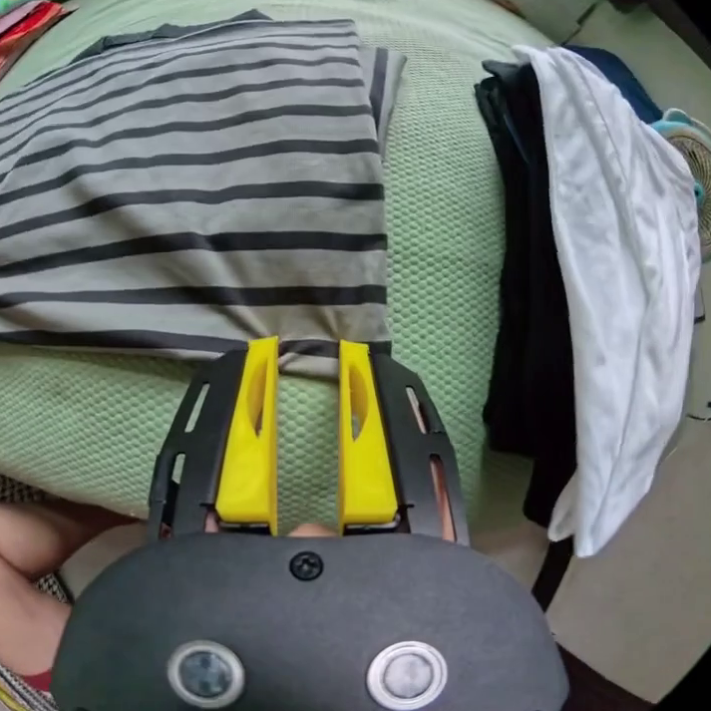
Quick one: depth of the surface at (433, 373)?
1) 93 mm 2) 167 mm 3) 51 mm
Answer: 2) 167 mm
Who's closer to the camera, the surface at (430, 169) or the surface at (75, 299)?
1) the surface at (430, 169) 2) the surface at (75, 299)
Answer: 2) the surface at (75, 299)
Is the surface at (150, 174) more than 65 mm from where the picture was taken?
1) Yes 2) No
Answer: 1) Yes
